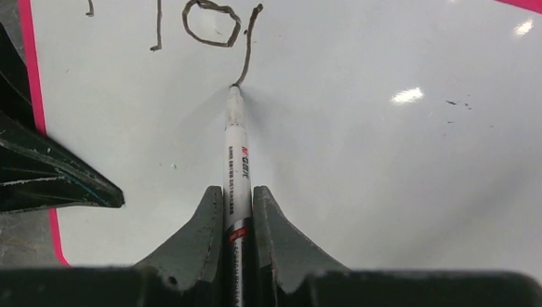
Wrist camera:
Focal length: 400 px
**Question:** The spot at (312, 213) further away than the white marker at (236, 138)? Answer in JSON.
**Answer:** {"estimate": true}

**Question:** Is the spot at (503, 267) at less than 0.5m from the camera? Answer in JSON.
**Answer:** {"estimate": true}

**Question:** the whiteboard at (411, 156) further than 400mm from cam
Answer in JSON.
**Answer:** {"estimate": false}

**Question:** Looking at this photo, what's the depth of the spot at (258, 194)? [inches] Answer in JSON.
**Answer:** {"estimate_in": 4.9}

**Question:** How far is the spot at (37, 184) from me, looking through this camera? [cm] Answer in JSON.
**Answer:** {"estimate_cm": 23.0}

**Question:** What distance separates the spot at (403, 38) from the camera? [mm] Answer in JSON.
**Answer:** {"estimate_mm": 159}

